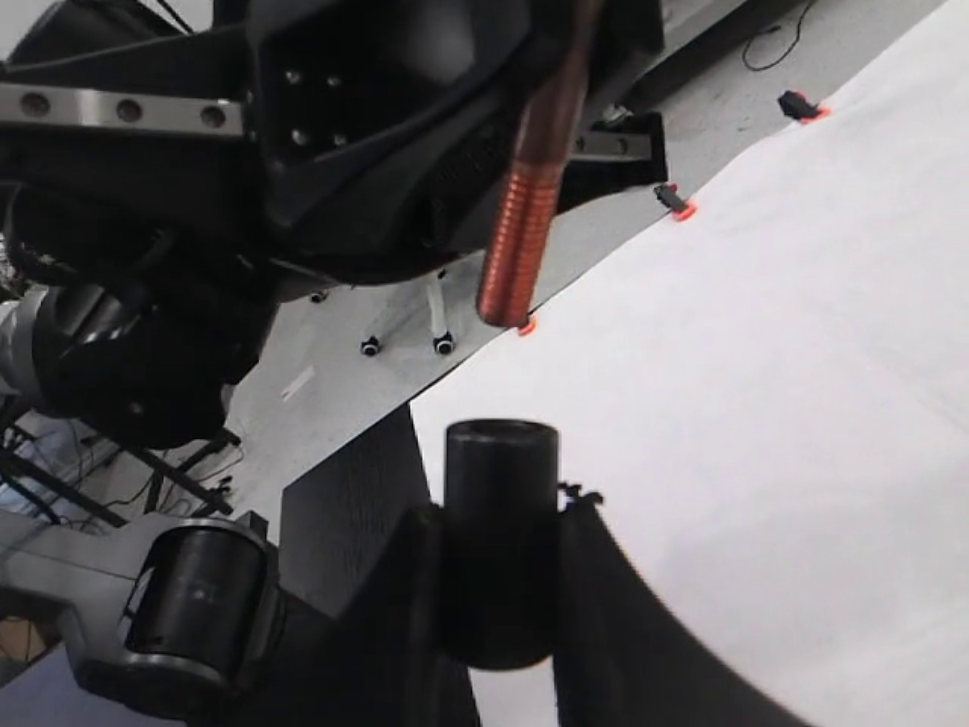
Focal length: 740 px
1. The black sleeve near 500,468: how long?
34 millimetres or so.
